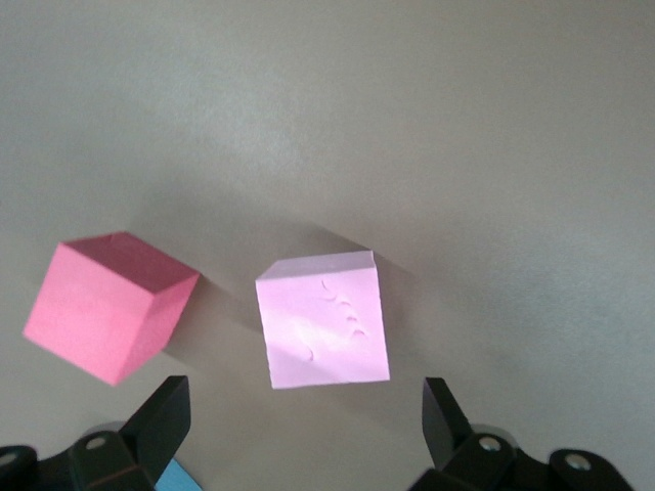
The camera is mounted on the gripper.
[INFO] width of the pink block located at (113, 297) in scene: 8.1cm
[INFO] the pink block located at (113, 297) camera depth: 21.2cm
